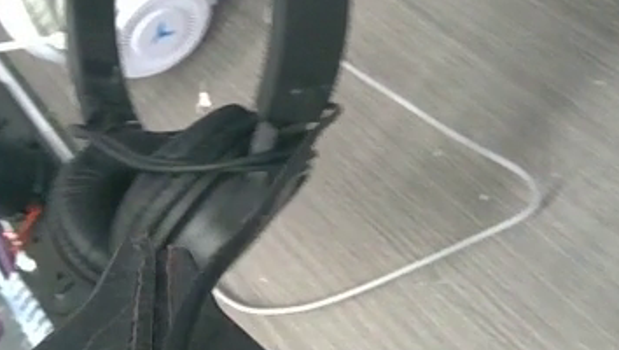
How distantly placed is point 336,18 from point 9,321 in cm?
46.4

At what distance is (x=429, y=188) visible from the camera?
0.432 m

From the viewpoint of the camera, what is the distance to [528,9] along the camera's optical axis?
419 millimetres

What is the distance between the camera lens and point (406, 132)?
17.41 inches

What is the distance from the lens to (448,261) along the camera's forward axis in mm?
422

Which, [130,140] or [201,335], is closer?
[201,335]

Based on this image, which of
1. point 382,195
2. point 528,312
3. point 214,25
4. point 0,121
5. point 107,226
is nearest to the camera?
point 107,226

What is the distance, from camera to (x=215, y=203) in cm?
22.6

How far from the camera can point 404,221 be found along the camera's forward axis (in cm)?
43.6

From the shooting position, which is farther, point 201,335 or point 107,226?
point 107,226

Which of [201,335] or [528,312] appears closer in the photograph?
[201,335]

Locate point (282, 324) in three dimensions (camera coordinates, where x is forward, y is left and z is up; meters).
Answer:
(0.463, 0.018, -0.090)

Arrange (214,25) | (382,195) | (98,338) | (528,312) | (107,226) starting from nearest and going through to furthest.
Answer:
1. (98,338)
2. (107,226)
3. (528,312)
4. (382,195)
5. (214,25)

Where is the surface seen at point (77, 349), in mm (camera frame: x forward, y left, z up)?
(87, 28, -21)

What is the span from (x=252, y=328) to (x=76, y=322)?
383mm

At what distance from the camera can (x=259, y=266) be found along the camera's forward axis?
1.562 ft

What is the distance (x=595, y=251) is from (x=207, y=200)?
0.234m

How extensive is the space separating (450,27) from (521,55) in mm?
43

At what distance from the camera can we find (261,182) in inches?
8.90

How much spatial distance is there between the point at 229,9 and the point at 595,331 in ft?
0.960

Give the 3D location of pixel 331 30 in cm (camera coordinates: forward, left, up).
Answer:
(21.6, -0.5, 4.0)

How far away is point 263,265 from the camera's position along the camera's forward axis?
0.474 meters

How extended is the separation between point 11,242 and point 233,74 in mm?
239
